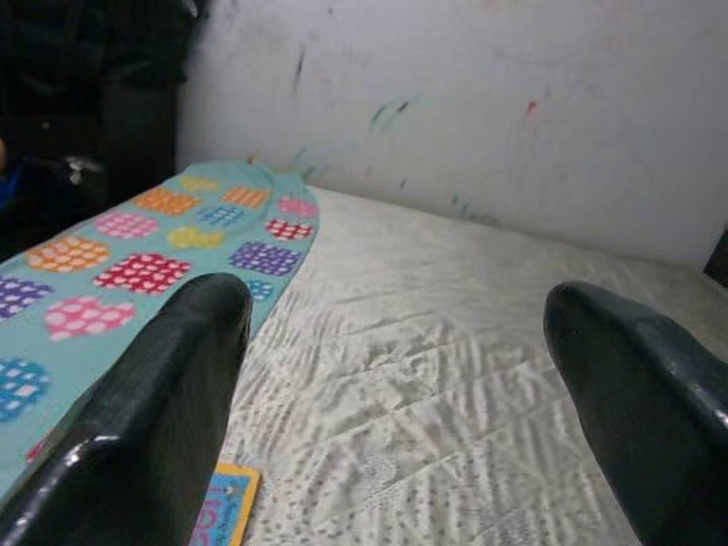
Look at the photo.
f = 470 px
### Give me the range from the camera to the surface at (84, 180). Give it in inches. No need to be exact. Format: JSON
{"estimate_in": 50}

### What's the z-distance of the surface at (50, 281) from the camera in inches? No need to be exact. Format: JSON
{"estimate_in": 31}

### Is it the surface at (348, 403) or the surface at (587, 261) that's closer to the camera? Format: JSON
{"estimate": "surface at (348, 403)"}

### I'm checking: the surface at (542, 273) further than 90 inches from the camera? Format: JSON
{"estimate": false}

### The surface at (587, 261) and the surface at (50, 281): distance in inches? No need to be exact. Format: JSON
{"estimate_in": 53}

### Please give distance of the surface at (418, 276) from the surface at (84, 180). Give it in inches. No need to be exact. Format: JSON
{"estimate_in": 38}

